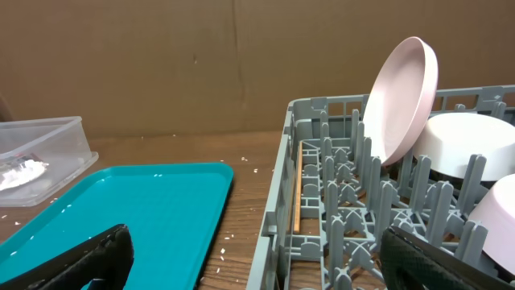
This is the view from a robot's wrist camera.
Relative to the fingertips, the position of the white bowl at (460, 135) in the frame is higher.
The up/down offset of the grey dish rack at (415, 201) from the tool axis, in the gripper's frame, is 123 millimetres down.
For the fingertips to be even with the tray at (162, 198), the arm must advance 286 millimetres.
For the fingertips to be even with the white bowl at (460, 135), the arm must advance 225 millimetres.
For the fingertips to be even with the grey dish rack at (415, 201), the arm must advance 187 millimetres.
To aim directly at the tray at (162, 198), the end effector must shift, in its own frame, down.
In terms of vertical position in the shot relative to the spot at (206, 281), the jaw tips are further up.
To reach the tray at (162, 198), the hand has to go left.
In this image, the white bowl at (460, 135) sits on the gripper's right.
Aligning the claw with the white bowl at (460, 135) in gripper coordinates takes 253 millimetres right and 52 millimetres down.
